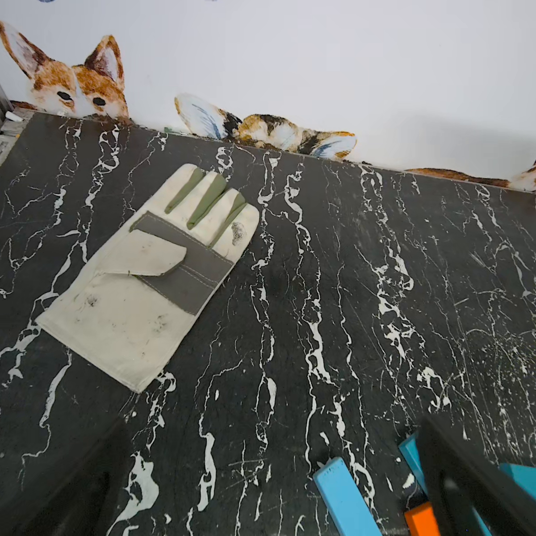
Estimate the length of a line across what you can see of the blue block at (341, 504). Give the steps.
True size ≈ 2.9 cm
Edges: (329, 511), (360, 495)
Apparent size = √((360 - 329)² + (511 - 495)²) = 35 px
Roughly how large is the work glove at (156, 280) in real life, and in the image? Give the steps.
True size ≈ 24.1 cm
Edges: (86, 359), (237, 191)
Apparent size = √((237 - 86)² + (359 - 191)²) = 226 px
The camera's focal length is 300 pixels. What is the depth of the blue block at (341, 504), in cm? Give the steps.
Depth = focal length · true size / apparent size = 300 · 2.9 / 35 = 24.9 cm
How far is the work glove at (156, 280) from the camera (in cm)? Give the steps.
Depth = focal length · true size / apparent size = 300 · 24.1 / 226 = 32.0 cm
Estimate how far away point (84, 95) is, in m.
0.436
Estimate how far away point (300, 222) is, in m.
0.410
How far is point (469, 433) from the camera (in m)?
0.312
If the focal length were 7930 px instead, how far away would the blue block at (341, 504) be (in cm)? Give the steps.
Depth = focal length · true size / apparent size = 7930 · 2.9 / 35 = 657.1 cm
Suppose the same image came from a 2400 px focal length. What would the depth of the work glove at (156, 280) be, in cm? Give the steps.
Depth = focal length · true size / apparent size = 2400 · 24.1 / 226 = 255.9 cm
